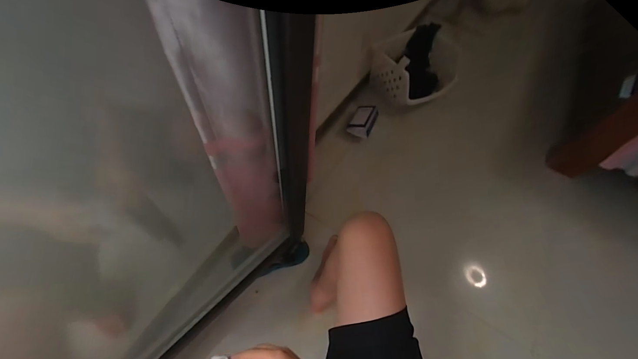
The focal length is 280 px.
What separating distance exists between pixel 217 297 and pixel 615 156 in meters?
1.164

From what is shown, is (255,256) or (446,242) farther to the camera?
(446,242)

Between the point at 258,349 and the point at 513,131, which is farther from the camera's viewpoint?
the point at 513,131

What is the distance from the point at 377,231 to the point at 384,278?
74 mm

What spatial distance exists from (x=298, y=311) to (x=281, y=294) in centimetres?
7.0

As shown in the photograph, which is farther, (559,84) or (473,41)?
(473,41)

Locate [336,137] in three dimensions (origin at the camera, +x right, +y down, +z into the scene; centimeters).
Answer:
(6.5, -15.8, 107.6)

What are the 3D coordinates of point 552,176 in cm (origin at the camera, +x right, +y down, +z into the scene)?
(72.3, -0.9, 87.6)

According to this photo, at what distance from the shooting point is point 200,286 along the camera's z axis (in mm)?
771

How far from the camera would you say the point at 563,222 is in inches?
39.99

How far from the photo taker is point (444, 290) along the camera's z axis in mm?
1094

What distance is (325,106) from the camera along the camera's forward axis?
1082mm

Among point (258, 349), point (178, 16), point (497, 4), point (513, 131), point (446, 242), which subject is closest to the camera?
point (178, 16)

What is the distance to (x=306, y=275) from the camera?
0.869 m

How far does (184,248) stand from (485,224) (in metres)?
1.031

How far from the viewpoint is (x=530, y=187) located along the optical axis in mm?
922

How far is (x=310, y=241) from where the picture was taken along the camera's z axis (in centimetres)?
88.5

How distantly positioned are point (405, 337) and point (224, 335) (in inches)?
22.01

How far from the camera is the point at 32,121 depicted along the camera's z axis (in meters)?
0.493

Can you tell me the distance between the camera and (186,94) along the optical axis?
354mm

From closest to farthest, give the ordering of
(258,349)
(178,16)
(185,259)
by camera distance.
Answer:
(178,16) < (258,349) < (185,259)

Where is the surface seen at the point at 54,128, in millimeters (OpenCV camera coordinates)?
(-477, -92, 511)

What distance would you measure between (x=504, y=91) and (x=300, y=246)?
943 mm
